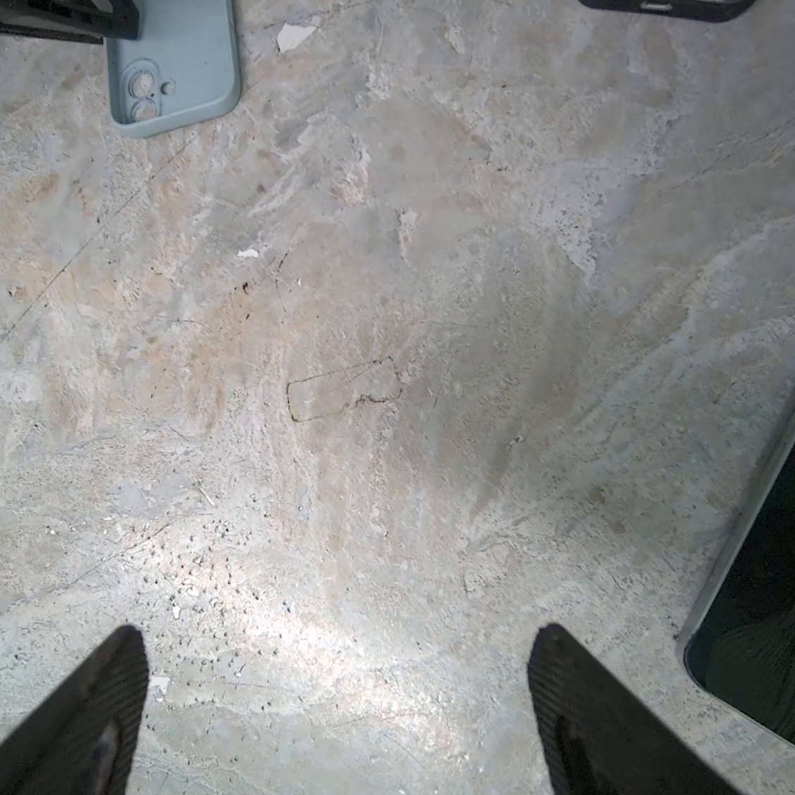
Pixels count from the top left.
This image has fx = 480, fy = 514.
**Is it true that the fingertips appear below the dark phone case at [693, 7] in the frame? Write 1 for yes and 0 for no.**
1

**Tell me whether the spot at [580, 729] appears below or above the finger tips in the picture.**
below

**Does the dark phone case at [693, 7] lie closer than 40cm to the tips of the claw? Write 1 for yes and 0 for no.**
1

